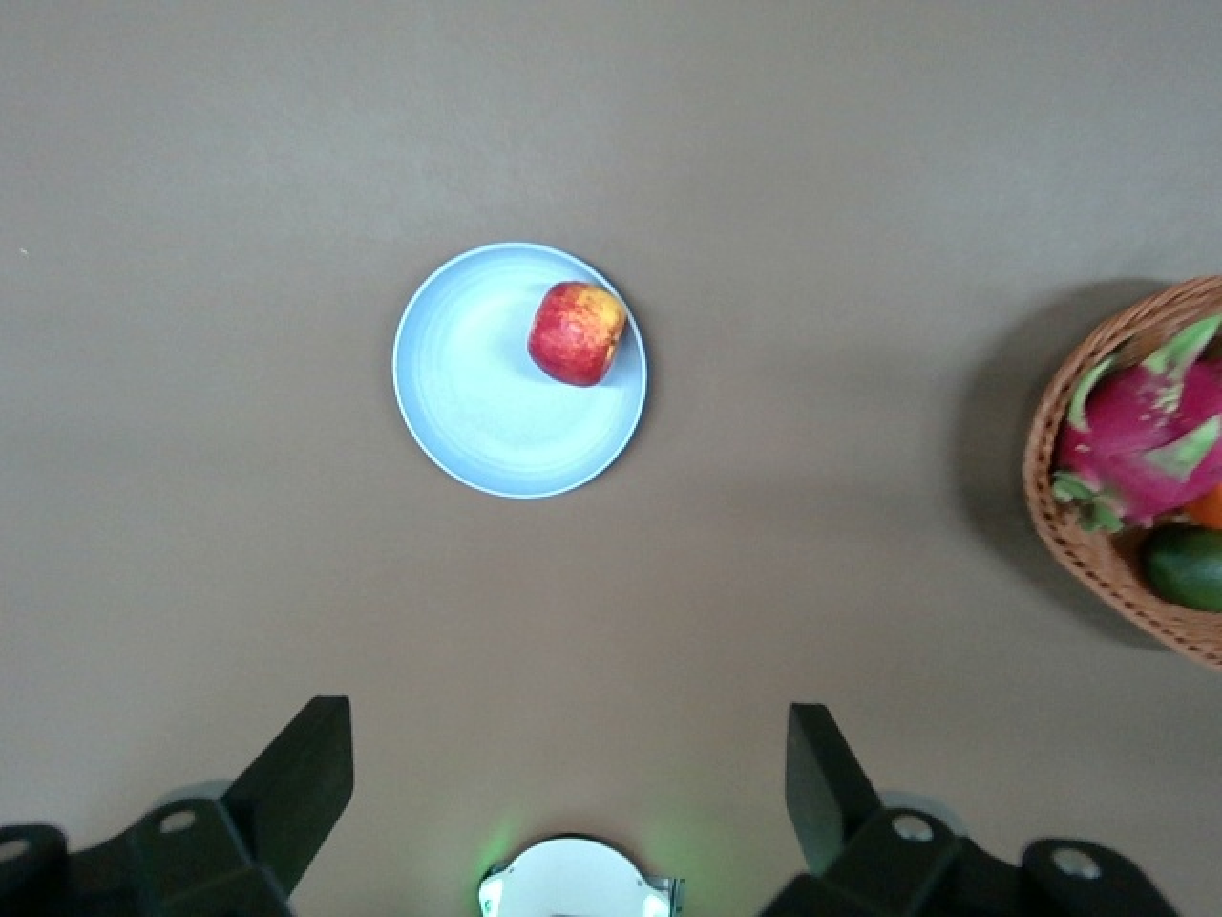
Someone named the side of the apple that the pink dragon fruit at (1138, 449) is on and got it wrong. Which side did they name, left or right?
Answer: Left.
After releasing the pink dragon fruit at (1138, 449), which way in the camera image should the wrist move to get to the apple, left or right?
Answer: Left.
